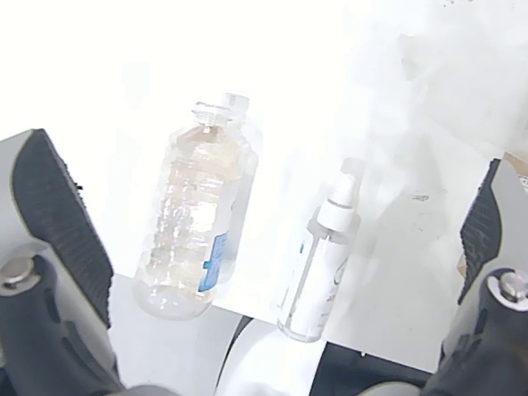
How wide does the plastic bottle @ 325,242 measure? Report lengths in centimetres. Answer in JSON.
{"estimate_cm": 3.9}
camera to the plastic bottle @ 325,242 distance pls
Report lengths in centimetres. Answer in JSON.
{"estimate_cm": 33.1}
